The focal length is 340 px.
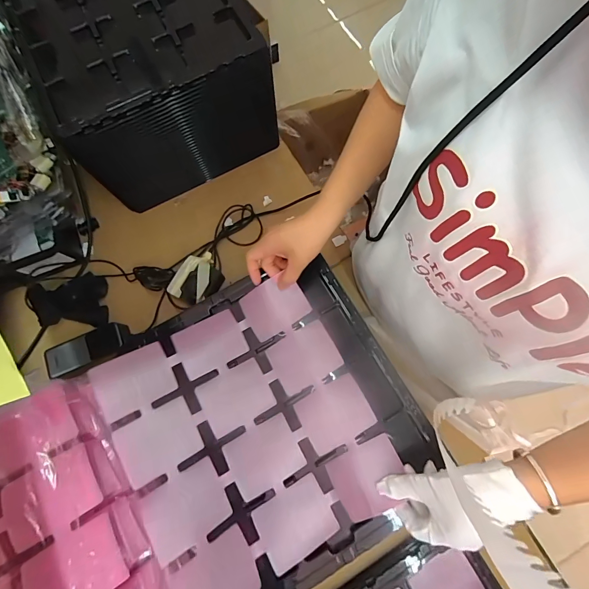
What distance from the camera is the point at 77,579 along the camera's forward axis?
37.9 cm

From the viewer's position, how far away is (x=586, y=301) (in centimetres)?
22.5

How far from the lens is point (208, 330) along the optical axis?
0.497 meters

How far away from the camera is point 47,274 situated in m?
0.625

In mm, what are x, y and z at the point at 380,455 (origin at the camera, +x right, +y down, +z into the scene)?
(105, 197, 453)

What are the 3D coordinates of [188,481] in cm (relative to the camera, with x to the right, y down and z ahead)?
(-13.0, 22.4, 43.8)

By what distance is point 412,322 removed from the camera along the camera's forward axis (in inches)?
17.47

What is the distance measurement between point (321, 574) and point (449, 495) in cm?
18.0

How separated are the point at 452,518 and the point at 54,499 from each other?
1.415 ft

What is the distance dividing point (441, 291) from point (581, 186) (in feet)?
0.454

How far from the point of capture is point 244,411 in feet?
1.547

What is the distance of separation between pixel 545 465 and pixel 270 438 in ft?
0.984

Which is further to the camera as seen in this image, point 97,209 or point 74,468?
point 97,209

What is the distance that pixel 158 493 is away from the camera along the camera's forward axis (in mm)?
425

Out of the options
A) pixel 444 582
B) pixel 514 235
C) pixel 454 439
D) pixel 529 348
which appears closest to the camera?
pixel 514 235

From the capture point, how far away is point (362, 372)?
482 millimetres

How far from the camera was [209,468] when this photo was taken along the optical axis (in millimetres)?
450

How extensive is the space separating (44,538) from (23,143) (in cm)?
53.1

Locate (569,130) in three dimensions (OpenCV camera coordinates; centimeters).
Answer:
(15.9, -9.6, 19.5)

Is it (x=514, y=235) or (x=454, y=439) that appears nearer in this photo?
(x=514, y=235)

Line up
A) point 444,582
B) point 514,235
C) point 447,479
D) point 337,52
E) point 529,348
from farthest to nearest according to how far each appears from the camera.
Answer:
point 337,52 > point 444,582 > point 447,479 > point 529,348 > point 514,235

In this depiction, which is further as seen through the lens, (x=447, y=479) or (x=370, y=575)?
(x=370, y=575)

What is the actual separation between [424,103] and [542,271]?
0.151m
